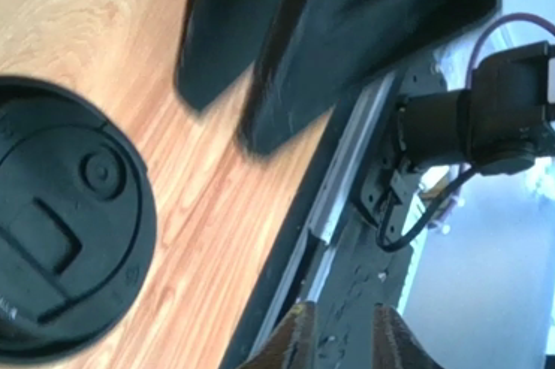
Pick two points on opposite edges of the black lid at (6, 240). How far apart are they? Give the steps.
True size ≈ 8.2 cm
Endpoints: (6, 76), (6, 360)
Size in the image = 360 - 76 = 284 px
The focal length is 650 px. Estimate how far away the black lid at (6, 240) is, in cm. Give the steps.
Depth = focal length * true size / size in the image = 650 * 8.2 / 284 = 18.8 cm
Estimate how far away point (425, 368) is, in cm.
10.3
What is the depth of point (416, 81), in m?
0.584
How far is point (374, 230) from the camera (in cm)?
53.2
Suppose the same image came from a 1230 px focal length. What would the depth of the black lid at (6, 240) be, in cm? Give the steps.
Depth = focal length * true size / size in the image = 1230 * 8.2 / 284 = 35.5 cm
